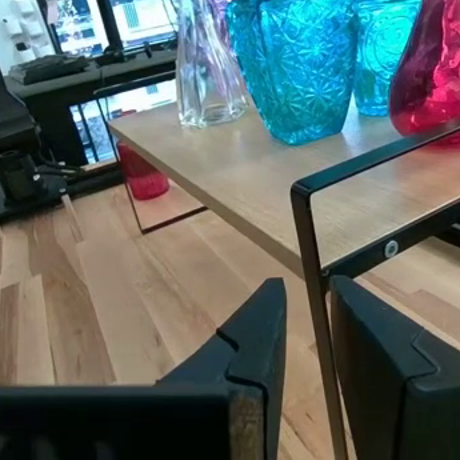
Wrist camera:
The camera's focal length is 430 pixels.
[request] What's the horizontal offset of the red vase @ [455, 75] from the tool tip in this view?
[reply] right by 0.088 meters
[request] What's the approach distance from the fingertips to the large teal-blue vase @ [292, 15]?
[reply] approximately 0.186 meters
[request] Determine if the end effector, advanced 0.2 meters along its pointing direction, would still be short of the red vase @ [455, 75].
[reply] no
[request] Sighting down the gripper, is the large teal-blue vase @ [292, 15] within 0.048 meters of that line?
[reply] no
